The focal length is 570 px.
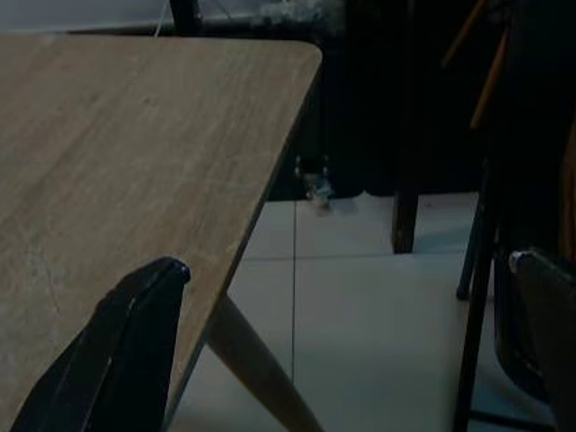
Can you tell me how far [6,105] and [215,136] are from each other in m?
0.189

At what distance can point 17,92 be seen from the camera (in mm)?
469

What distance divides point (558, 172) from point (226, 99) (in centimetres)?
51.7

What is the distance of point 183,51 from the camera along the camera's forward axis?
49.2 cm

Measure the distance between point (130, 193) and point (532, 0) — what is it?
1.802ft

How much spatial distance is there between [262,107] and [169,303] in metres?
0.332

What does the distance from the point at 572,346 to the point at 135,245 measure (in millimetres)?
271

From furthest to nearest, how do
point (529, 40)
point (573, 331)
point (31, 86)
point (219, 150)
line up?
point (529, 40), point (31, 86), point (219, 150), point (573, 331)

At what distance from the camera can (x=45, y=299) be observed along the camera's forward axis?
303mm

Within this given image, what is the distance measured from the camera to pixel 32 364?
0.275 m

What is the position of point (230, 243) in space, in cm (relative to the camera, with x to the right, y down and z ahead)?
(-3.2, 1.5, 32.1)

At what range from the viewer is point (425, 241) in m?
1.253

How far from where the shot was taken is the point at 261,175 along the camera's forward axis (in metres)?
0.360

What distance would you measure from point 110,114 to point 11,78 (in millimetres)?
127

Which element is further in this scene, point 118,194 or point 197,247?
point 118,194

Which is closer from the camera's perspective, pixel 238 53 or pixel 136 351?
pixel 136 351

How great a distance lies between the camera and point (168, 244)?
32.4 centimetres

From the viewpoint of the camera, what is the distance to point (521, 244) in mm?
716

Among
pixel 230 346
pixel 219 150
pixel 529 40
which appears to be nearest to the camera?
pixel 219 150

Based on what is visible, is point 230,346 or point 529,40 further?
point 529,40

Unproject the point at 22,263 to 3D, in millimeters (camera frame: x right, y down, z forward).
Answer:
(-151, 27, 324)

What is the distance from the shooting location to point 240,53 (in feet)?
1.574

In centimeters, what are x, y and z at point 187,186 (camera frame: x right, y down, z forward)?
(-6.3, -1.9, 35.9)
